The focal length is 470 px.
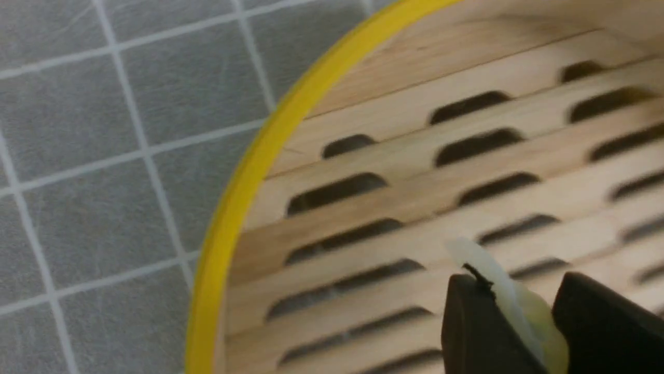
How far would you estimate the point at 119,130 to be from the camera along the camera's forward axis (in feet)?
0.565

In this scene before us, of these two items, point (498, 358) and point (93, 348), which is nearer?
point (498, 358)

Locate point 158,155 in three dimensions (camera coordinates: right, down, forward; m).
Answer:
(-0.066, -0.014, 0.173)

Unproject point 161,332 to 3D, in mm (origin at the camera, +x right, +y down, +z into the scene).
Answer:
(-63, 50, 170)

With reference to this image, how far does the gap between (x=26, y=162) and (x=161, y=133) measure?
4.8 centimetres

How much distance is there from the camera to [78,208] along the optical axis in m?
0.169

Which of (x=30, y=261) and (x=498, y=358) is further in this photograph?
(x=30, y=261)

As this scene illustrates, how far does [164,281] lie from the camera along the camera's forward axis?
171 mm

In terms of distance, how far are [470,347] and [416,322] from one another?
0.250 ft

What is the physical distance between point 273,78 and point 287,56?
1.0 cm

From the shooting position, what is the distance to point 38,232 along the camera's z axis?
16.7cm

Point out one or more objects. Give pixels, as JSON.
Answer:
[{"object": "pale green dumpling", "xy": [518, 306]}]

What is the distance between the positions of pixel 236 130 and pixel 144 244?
0.054m

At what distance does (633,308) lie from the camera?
3.75 inches

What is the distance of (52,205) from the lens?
0.168 metres

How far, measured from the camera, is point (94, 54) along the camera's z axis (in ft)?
0.565

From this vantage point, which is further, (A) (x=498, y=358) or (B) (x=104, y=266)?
(B) (x=104, y=266)

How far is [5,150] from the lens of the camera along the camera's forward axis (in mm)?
167
